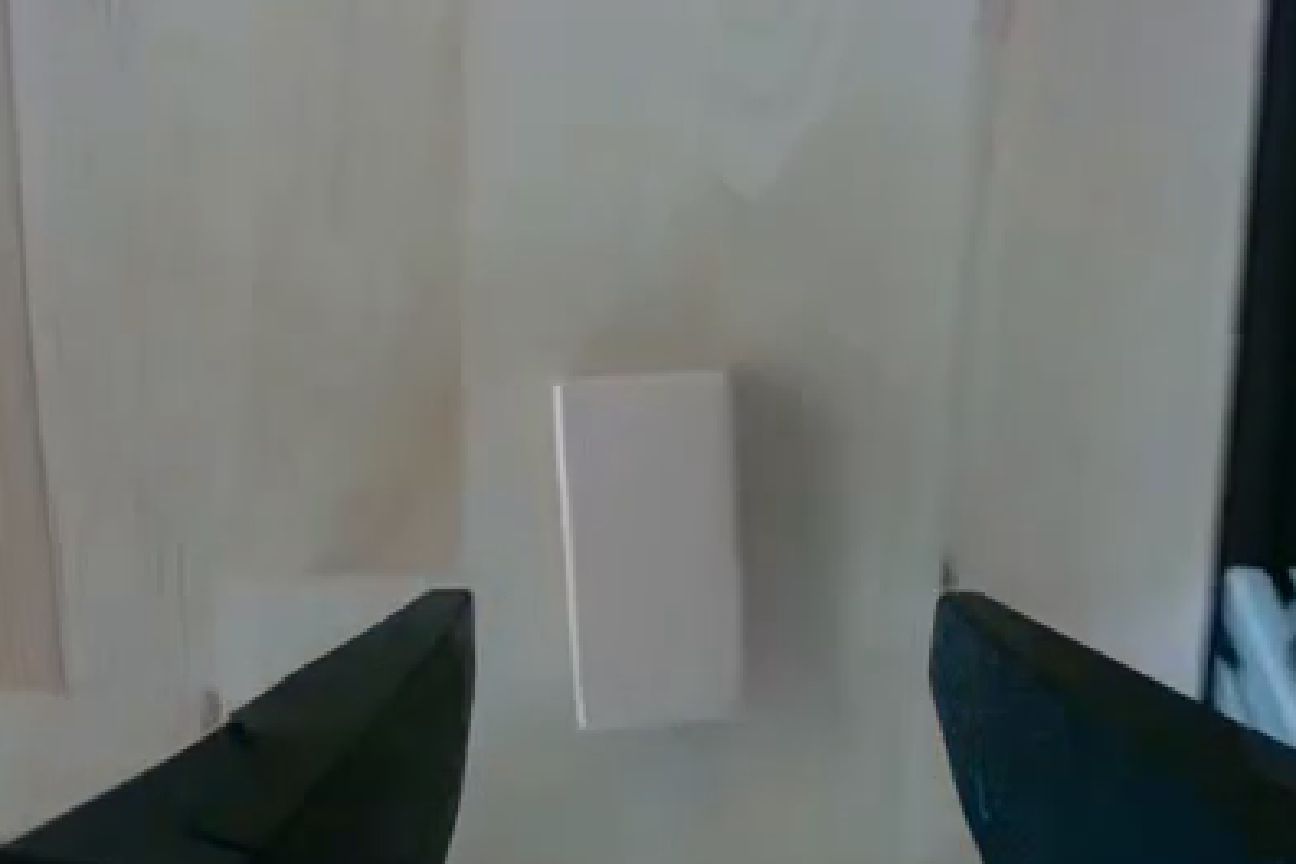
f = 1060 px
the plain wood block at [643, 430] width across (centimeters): 2.9
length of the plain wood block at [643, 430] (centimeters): 6.2
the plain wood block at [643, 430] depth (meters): 0.184
